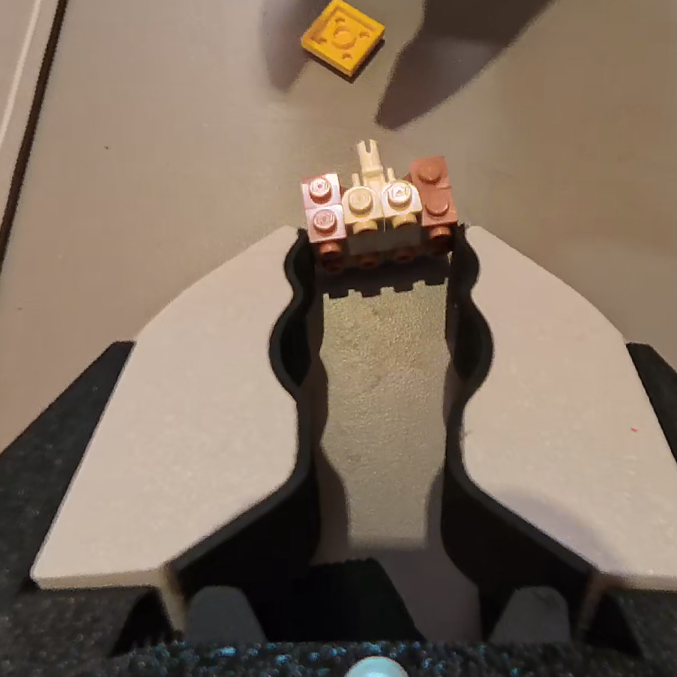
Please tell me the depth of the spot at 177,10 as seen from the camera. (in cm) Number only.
16.1
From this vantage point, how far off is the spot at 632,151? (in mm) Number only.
150
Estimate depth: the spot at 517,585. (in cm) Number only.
7.0
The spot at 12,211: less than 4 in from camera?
No.
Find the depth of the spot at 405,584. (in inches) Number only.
5.4
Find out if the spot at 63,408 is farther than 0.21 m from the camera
No.
